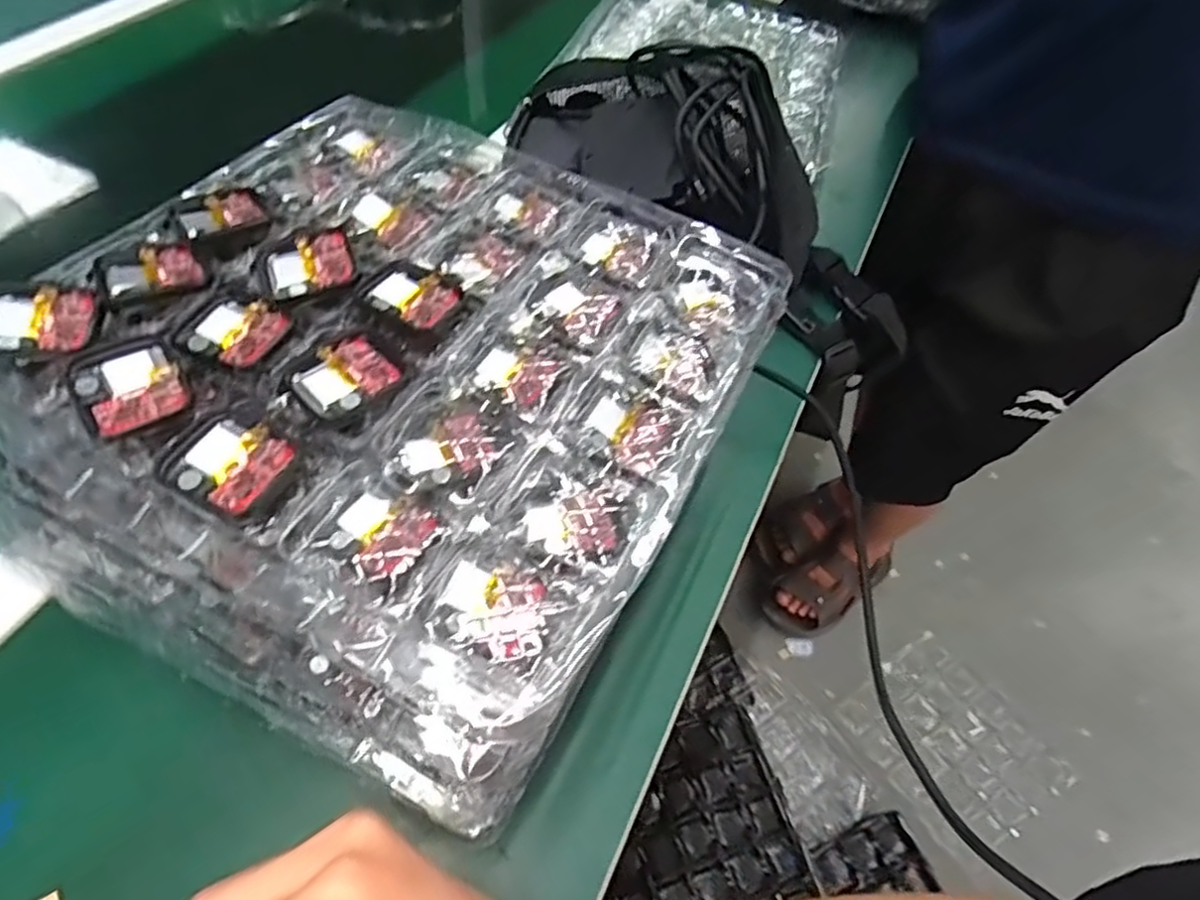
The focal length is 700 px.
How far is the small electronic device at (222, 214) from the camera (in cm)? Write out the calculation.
Edge pixels: (177, 222), (262, 203)
True span ≈ 4.3 cm
Apparent span = √((262 − 177)² + (222 − 203)²) = 87 px
Distance from the camera = focal length × true span / apparent span = 700 × 4.3 / 87 = 34.6 cm
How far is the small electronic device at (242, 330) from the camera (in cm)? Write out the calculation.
Edge pixels: (182, 334), (287, 334)
True span ≈ 4.3 cm
Apparent span = 287 − 182 = 105 px
Distance from the camera = focal length × true span / apparent span = 700 × 4.3 / 105 = 28.7 cm
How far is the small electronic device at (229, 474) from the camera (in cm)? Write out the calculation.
Edge pixels: (190, 444), (281, 490)
True span ≈ 3.7 cm
Apparent span = √((281 − 190)² + (490 − 444)²) = 102 px
Distance from the camera = focal length × true span / apparent span = 700 × 3.7 / 102 = 25.4 cm
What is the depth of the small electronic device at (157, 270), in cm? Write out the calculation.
Edge pixels: (95, 284), (203, 263)
True span ≈ 4.8 cm
Apparent span = √((203 − 95)² + (284 − 263)²) = 110 px
Distance from the camera = focal length × true span / apparent span = 700 × 4.8 / 110 = 30.5 cm
